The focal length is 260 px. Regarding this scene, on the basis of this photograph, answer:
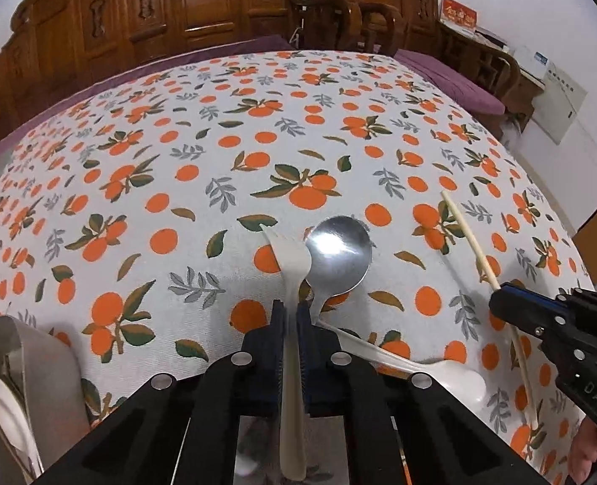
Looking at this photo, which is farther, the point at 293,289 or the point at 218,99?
the point at 218,99

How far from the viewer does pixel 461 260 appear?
0.174 m

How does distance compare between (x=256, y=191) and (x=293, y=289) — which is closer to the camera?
(x=293, y=289)

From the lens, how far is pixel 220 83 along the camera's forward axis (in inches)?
12.15

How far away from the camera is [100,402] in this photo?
0.331ft

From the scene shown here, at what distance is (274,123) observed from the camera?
0.250 meters

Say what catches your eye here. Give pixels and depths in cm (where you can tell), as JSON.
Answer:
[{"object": "metal spoon", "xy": [340, 254], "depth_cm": 15.9}, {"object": "white plastic spoon", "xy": [430, 370]}, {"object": "grey utensil holder", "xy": [38, 362]}, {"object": "chopstick", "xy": [466, 231], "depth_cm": 14.1}, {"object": "orange-print cloth", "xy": [249, 126], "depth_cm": 24.4}, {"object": "white plastic fork", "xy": [291, 261], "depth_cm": 16.3}]

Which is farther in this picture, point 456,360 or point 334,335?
point 456,360

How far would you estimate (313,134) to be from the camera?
0.792ft

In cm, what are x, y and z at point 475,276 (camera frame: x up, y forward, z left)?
(-2.6, 16.6, -13.8)

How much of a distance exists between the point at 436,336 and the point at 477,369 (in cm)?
4.3

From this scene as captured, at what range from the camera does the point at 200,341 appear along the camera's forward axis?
13.2 cm

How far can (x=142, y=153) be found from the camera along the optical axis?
8.63 inches

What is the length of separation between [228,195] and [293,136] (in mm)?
95

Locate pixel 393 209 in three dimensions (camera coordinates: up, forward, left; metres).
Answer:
(0.027, 0.195, -0.075)

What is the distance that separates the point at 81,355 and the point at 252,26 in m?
1.151

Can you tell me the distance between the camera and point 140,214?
0.583ft

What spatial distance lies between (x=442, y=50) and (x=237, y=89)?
1.309 metres
